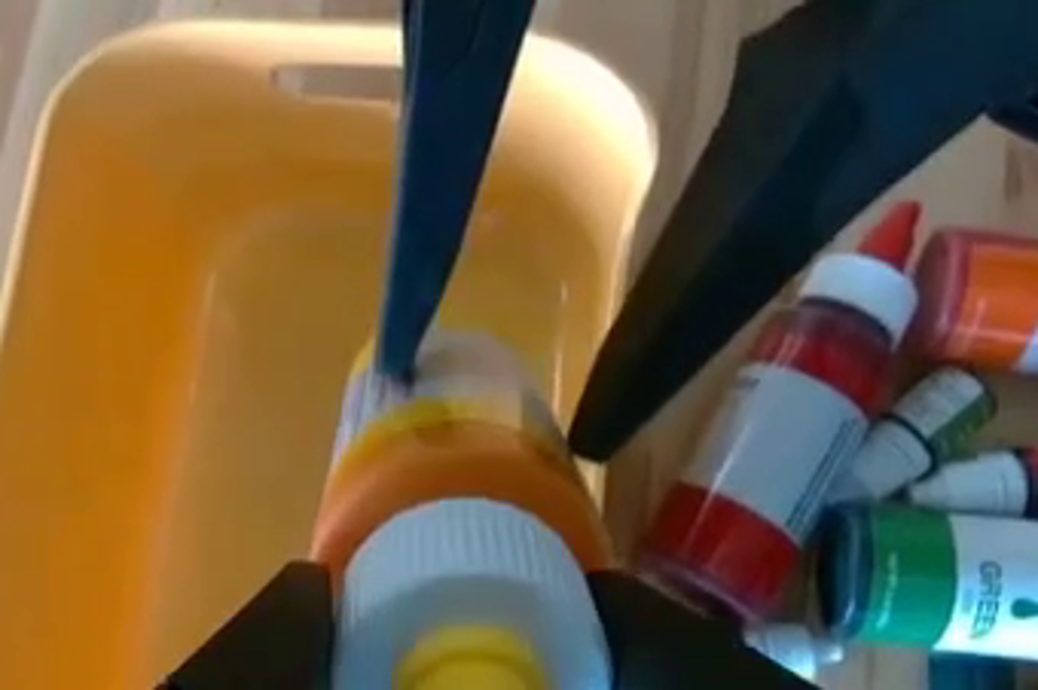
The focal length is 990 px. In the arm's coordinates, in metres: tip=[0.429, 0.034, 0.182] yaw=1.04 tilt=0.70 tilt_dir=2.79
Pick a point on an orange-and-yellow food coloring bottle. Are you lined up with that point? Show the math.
Orange-and-yellow food coloring bottle: at (456, 551)
Where the gripper would land if lowered vertically: (489, 620)
Gap right in the image ≈ -0.002 m
Gap up in the image ≈ 0.005 m
Image right, in the arm's axes = (cos(yaw), sin(yaw)) = (cos(1.04), sin(1.04)) = (0.506, 0.862)
Image up, in the arm's axes = (-sin(yaw), cos(yaw)) = (-0.862, 0.506)
Move = gap right × image right + gap up × image up = -0.002 × (0.506, 0.862) + 0.005 × (-0.862, 0.506) = (-0.005, 0.001) m
Target = tip + move = (0.429, 0.034) + (-0.005, 0.001) = (0.424, 0.035) m
Length of the move = √((-0.005)² + 0.001²) = 0.005 m
Lined up (within 0.02 m)? 0.005 < 0.02, so yes
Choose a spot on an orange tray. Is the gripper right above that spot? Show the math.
Orange tray: at (132, 413)
Where the gripper would land if lowered vertically: (489, 620)
Gap right in the image ≈ -0.112 m
Gap up in the image ≈ 0.088 m
Image right, in the arm's axes = (cos(yaw), sin(yaw)) = (cos(1.04), sin(1.04)) = (0.506, 0.862)
Image up, in the arm's axes = (-sin(yaw), cos(yaw)) = (-0.862, 0.506)
Move = gap right × image right + gap up × image up = -0.112 × (0.506, 0.862) + 0.088 × (-0.862, 0.506) = (-0.133, -0.052) m
Target = tip + move = (0.429, 0.034) + (-0.133, -0.052) = (0.296, -0.018) m
Length of the move = √((-0.133)² + (-0.052)²) = 0.143 m
Lined up (within 0.02 m)? 0.143 ≥ 0.02, so no
